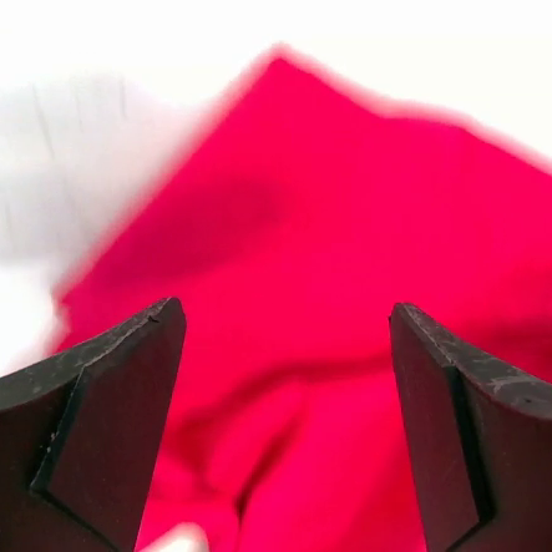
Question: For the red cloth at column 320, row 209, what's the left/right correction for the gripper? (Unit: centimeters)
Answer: 1.3 centimetres right

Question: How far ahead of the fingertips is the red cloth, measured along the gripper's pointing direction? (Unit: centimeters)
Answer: approximately 7.6 centimetres

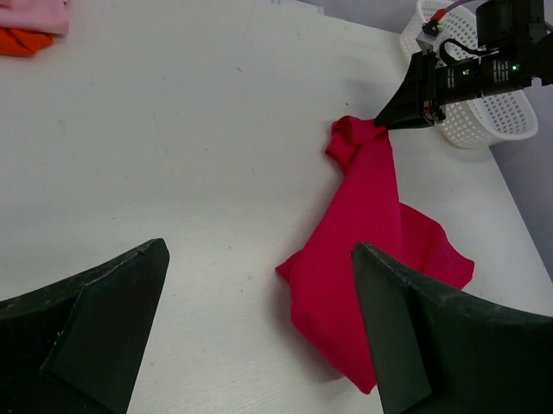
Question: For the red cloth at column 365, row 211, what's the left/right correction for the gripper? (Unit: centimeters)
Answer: 13.8 centimetres right

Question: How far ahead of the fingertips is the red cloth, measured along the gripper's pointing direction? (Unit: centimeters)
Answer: approximately 21.8 centimetres

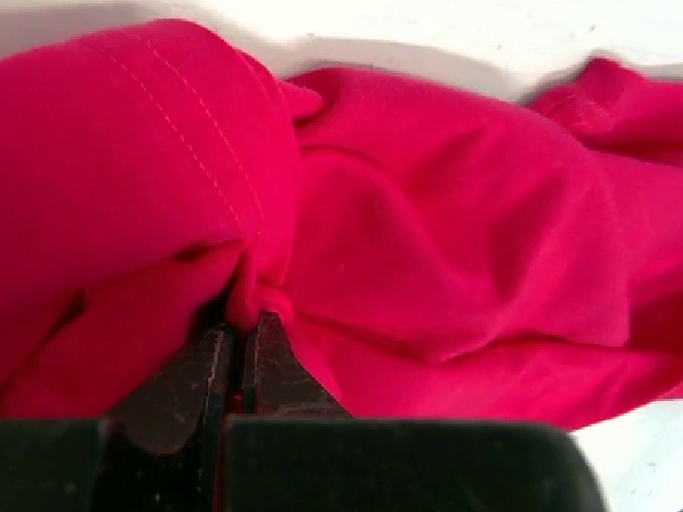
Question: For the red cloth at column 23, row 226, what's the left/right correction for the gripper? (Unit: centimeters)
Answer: 3.6 centimetres left

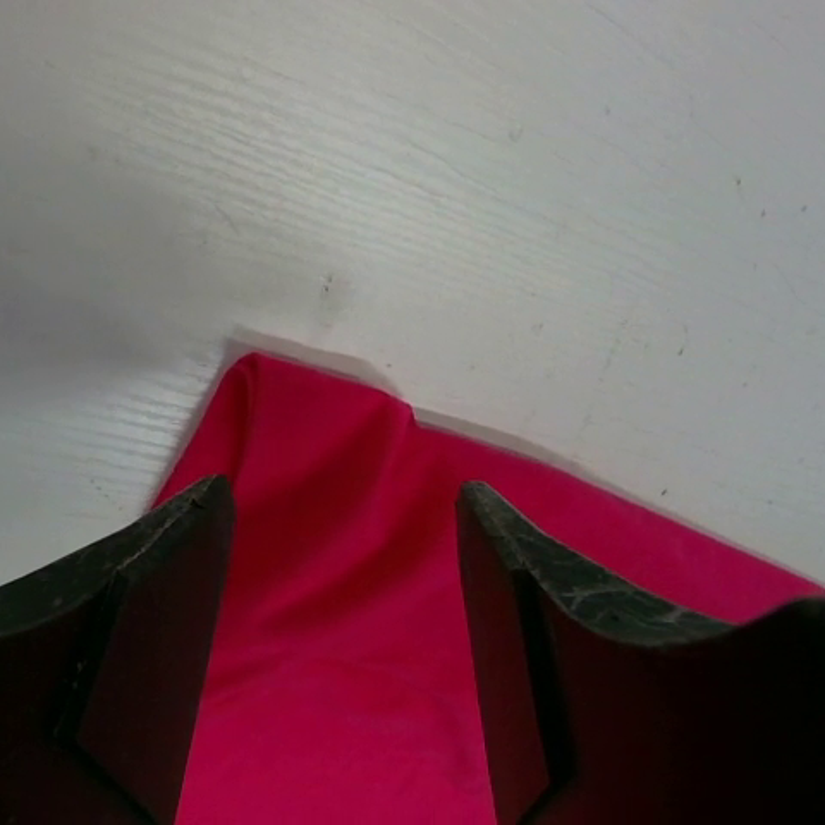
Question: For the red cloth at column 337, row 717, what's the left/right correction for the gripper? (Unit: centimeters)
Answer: 0.5 centimetres left

